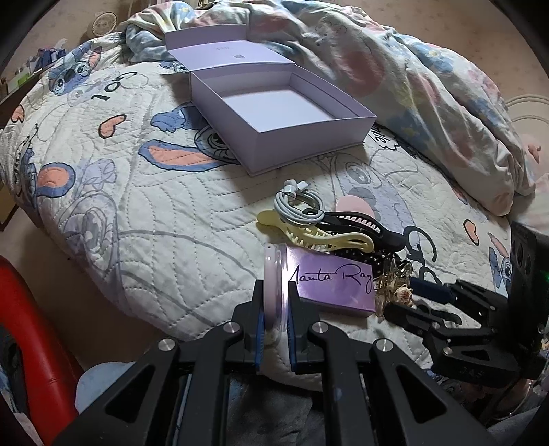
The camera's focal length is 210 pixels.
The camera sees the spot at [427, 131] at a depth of 34.0 cm.
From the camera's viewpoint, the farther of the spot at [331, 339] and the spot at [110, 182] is the spot at [110, 182].
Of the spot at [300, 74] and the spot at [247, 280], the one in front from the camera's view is the spot at [247, 280].
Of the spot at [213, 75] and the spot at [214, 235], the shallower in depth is the spot at [214, 235].
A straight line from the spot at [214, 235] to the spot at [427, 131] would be 48.7 cm long.
